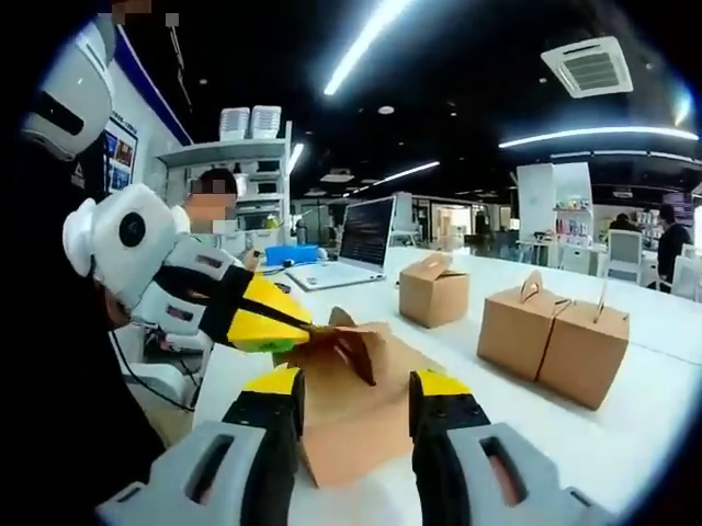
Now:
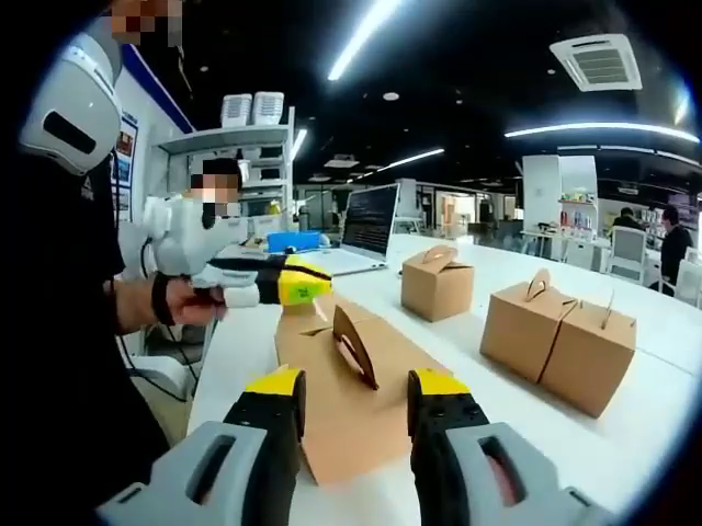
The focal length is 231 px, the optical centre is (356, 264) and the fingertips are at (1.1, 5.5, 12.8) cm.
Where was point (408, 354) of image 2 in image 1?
[408, 357]
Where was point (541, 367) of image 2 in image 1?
[537, 365]
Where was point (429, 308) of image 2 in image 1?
[426, 315]
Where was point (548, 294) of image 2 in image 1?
[542, 295]
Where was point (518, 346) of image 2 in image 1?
[514, 346]
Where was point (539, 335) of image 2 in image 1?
[533, 334]
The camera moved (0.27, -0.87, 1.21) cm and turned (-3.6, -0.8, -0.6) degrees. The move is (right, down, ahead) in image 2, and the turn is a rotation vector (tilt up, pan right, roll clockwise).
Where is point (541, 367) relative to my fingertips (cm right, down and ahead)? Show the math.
In image 1: (537, 365)
Lens distortion: too large to triangulate
Estimated depth ≈ 17.0 cm
Right of the camera ≈ 19.9 cm
Down from the camera ≈ 11.1 cm
From the fingertips = (right, down, depth) − fingertips = (19.9, 11.1, 17.0) − (1.1, 5.5, 12.8) = (18.8, 5.6, 4.2) cm
Between the fingers? no
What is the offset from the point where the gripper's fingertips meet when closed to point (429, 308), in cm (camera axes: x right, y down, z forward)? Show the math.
In image 1: (426, 315)
Lens distortion: small
With the camera's turn undone = (426, 315) rotated by (3.6, 0.8, 0.6) degrees = (428, 301)
Disparity in y = 301 − 308 = -7 px, too small to triangulate
Estimated depth ≈ 35.8 cm
Right of the camera ≈ 11.9 cm
Down from the camera ≈ 7.2 cm
From the fingertips = (right, down, depth) − fingertips = (11.9, 7.2, 35.8) − (1.1, 5.5, 12.8) = (10.8, 1.7, 23.0) cm
Between the fingers? no
